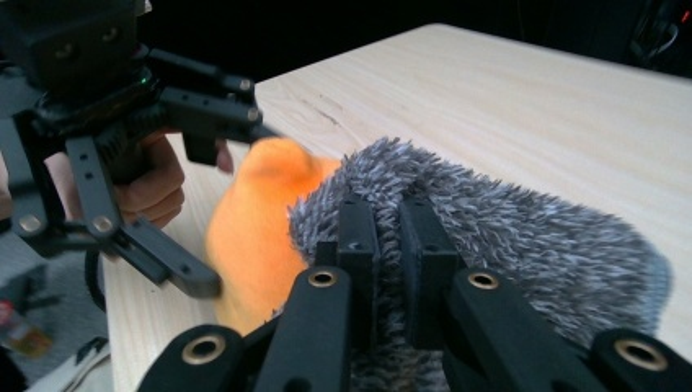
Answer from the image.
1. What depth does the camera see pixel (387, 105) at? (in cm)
44
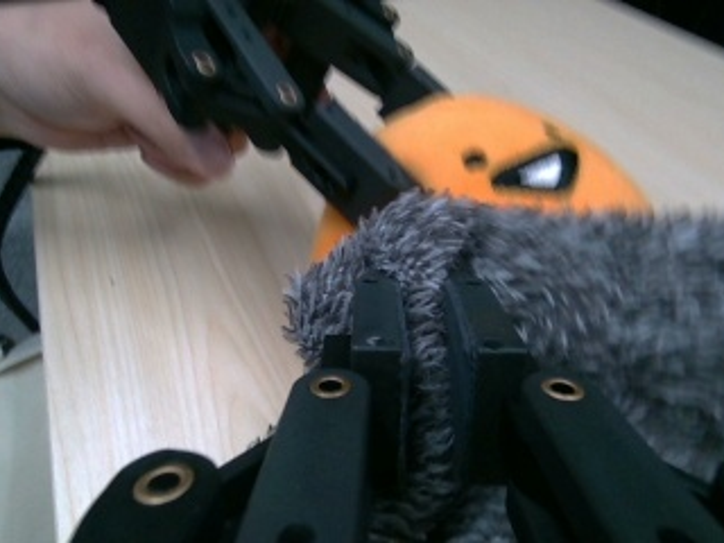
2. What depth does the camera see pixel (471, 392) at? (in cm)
7
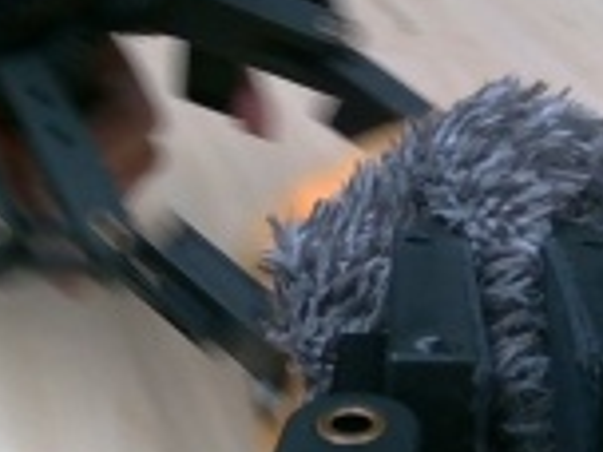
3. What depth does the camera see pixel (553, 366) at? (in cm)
9
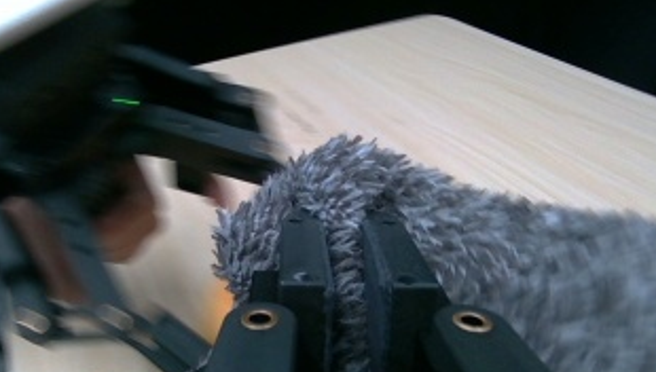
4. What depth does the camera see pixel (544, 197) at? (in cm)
36
